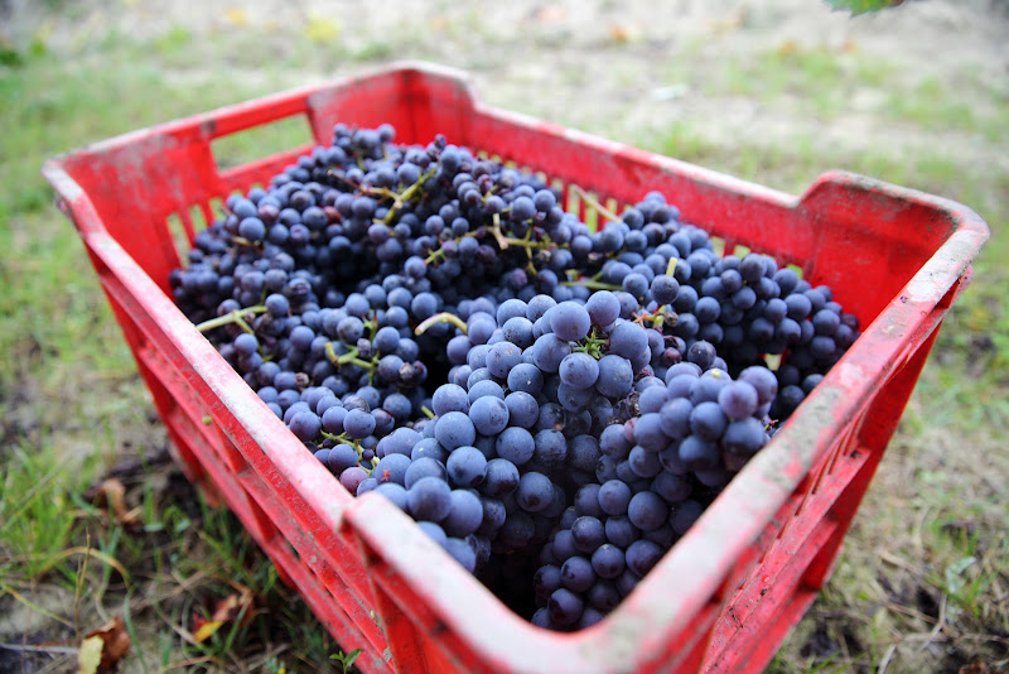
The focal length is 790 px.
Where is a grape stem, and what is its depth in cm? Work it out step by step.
Pixel: (232, 319)
Opposite edges: (197, 328), (265, 309)
Size in the image = √((265 - 197)² + (328 - 309)²) = 71 px
Real size ≈ 4.6 cm
Distance from the camera = focal length × real size / size in the image = 790 × 4.6 / 71 = 51.2 cm
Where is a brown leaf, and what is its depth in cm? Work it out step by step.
Pixel: (225, 615)
Opposite edges: (193, 635), (252, 598)
Size in the image = √((252 - 193)² + (635 - 598)²) = 70 px
Real size ≈ 4.9 cm
Distance from the camera = focal length × real size / size in the image = 790 × 4.9 / 70 = 55.3 cm
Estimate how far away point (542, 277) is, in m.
0.503
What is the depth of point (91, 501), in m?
0.652
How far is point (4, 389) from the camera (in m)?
0.764
